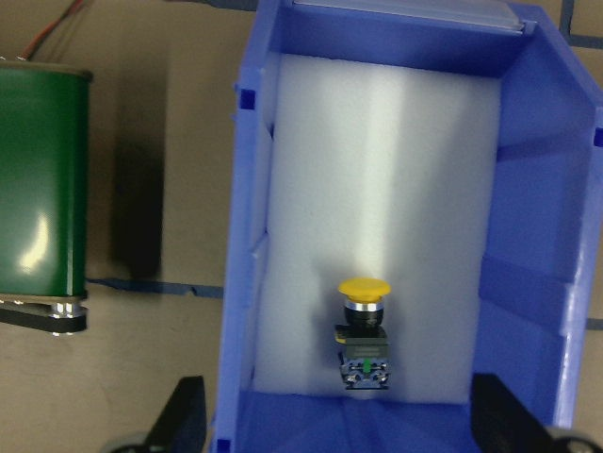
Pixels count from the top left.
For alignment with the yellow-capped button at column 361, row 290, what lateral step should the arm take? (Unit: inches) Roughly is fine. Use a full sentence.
The horizontal offset in the image from the tool tip to the yellow-capped button at column 361, row 290 is 1 in to the right.

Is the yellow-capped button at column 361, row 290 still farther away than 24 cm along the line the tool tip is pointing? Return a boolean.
false

